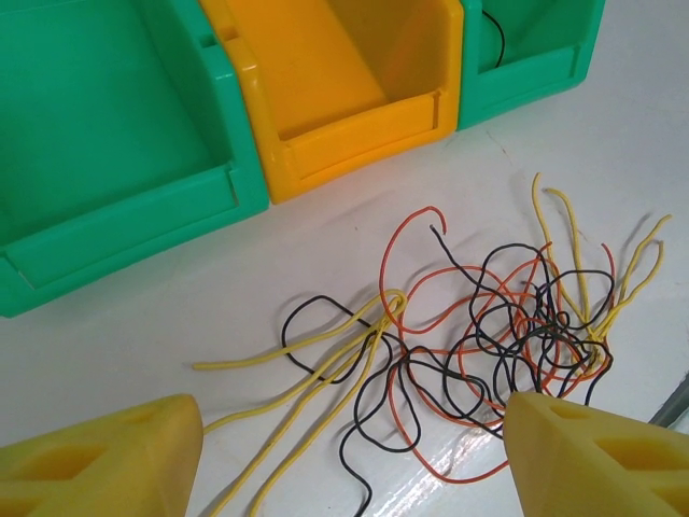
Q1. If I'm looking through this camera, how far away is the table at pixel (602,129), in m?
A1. 0.33m.

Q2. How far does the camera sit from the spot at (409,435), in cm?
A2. 22cm.

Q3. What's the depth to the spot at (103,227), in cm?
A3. 17cm.

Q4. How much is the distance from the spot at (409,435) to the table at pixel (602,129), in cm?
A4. 28cm.

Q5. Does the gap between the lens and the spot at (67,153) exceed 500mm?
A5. No.

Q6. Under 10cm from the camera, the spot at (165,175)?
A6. No.

